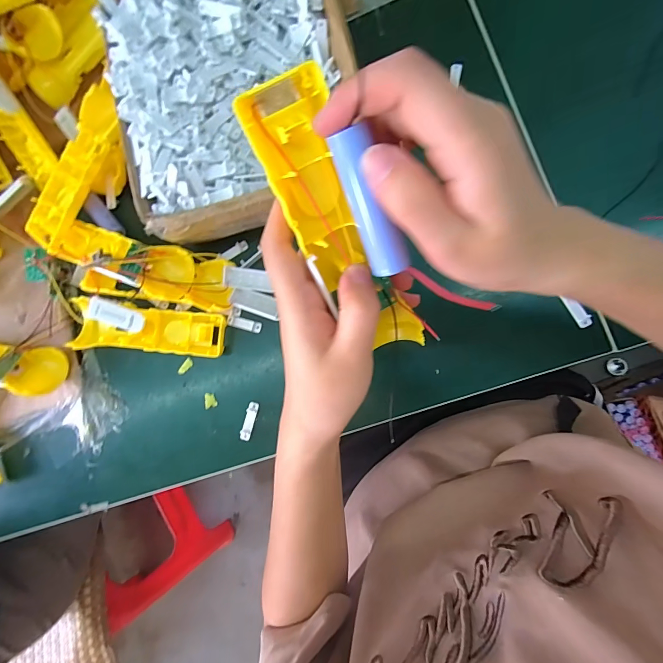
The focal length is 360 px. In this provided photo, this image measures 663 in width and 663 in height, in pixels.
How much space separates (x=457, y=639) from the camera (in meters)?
0.213

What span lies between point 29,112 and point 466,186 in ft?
1.612

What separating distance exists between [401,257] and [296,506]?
0.603 ft

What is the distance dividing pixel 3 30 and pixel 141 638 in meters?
1.554

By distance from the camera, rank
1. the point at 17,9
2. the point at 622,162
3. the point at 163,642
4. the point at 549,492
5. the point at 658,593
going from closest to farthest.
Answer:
the point at 658,593 → the point at 549,492 → the point at 622,162 → the point at 17,9 → the point at 163,642

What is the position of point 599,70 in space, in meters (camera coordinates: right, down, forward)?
(0.252, -0.245, 0.340)

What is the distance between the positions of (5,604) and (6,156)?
635 mm

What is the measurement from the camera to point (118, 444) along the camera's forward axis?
38.7 centimetres

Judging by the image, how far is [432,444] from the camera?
15.35 inches

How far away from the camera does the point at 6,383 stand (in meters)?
0.358

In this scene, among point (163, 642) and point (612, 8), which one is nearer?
point (612, 8)

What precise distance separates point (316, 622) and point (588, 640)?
186 millimetres

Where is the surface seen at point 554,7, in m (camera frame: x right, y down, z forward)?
(0.213, -0.310, 0.347)

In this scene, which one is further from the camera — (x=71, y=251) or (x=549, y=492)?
(x=71, y=251)

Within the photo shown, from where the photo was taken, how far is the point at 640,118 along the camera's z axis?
0.324 meters

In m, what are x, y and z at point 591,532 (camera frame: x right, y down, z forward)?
(0.157, 0.122, 0.219)

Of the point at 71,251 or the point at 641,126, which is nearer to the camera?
the point at 641,126

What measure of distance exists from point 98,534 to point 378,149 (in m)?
0.905

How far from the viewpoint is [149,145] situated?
31.4cm

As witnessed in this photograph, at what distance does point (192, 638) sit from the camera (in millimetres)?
1186

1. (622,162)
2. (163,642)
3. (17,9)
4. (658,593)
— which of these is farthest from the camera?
(163,642)

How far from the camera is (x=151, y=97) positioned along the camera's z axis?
30.8cm

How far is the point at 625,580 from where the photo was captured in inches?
7.37
